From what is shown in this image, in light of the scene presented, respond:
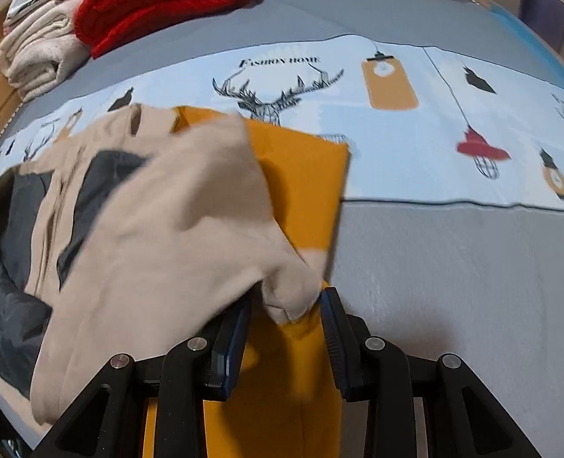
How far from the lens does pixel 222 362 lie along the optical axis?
2.81 inches

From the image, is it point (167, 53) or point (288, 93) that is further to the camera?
point (167, 53)

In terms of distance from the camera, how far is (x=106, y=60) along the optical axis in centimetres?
51.9

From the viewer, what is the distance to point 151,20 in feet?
1.61

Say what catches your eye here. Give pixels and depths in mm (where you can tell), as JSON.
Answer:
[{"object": "garment", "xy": [154, 213]}, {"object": "folded cream blanket", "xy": [39, 54]}, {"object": "sheet", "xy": [474, 276], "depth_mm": 171}]

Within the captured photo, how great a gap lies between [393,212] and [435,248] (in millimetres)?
48

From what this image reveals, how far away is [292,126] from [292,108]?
3.3 cm

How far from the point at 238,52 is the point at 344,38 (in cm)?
17.9

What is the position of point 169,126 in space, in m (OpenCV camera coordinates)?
(-0.124, -0.112, 0.255)

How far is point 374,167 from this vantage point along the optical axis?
0.749 feet

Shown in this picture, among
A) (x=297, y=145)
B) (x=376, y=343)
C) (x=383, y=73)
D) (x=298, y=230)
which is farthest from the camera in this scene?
(x=383, y=73)

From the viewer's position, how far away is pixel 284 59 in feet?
1.09

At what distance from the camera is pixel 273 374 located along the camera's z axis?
0.15 m

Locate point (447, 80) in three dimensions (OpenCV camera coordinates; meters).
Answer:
(0.233, -0.208, 0.273)

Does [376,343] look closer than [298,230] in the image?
Yes

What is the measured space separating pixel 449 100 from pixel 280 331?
327 mm

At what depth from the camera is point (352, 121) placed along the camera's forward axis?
25.7 centimetres

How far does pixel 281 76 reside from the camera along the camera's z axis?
0.31 metres
